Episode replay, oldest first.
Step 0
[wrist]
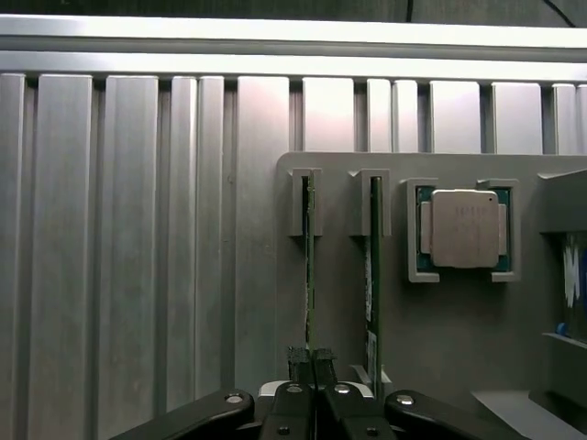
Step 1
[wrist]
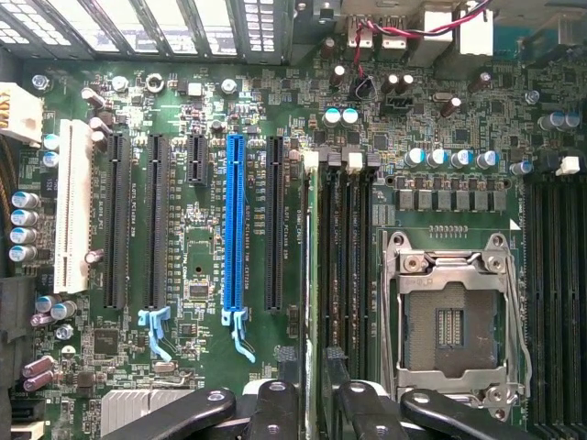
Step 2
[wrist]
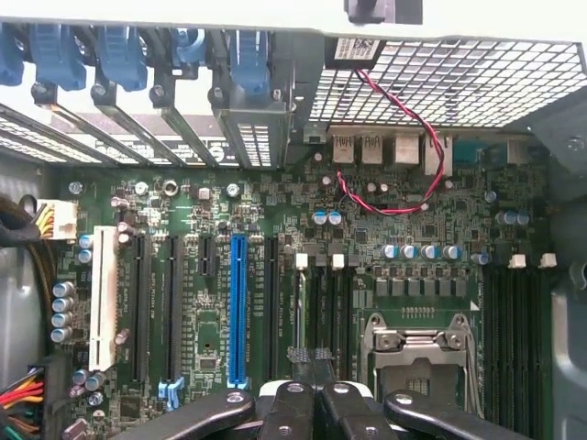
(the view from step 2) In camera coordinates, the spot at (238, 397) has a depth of 3.5 inches.
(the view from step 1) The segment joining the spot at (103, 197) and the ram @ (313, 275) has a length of 4.7 inches.
